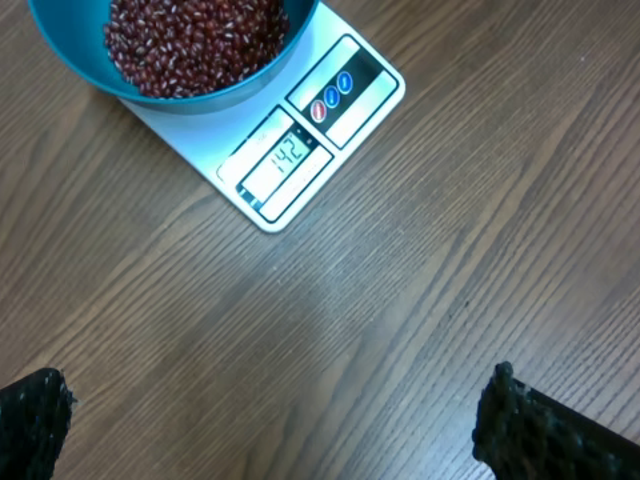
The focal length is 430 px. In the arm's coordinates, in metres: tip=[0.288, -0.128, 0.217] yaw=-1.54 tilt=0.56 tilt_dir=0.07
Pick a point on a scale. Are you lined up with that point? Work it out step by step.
Scale: at (268, 147)
Where the gripper would land: (287, 319)
Offset right in the picture ≈ -0.015 m
Offset up in the picture ≈ 0.124 m
Picture right, in the arm's axes = (cos(yaw), sin(yaw)) = (cos(-1.54), sin(-1.54)) = (0.031, -1.000)
Picture up, in the arm's axes = (-sin(yaw), cos(yaw)) = (1.000, 0.031)
Move = offset right × picture right + offset up × picture up = -0.015 × (0.031, -1.000) + 0.124 × (1.000, 0.031) = (0.124, 0.019) m
Target = tip + move = (0.288, -0.128) + (0.124, 0.019) = (0.412, -0.109) m
Distance to move = √(0.124² + 0.019²) = 0.125 m
Lined up (within 0.02 m)? 0.125 ≥ 0.02, so no
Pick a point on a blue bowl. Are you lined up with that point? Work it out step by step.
Blue bowl: at (75, 47)
Where the gripper would land: (287, 319)
Offset right in the picture ≈ -0.128 m
Offset up in the picture ≈ 0.164 m
Picture right, in the arm's axes = (cos(yaw), sin(yaw)) = (cos(-1.54), sin(-1.54)) = (0.031, -1.000)
Picture up, in the arm's axes = (-sin(yaw), cos(yaw)) = (1.000, 0.031)
Move = offset right × picture right + offset up × picture up = -0.128 × (0.031, -1.000) + 0.164 × (1.000, 0.031) = (0.160, 0.133) m
Target = tip + move = (0.288, -0.128) + (0.160, 0.133) = (0.448, 0.005) m
Distance to move = √(0.160² + 0.133²) = 0.208 m
Lined up (within 0.02 m)? 0.208 ≥ 0.02, so no
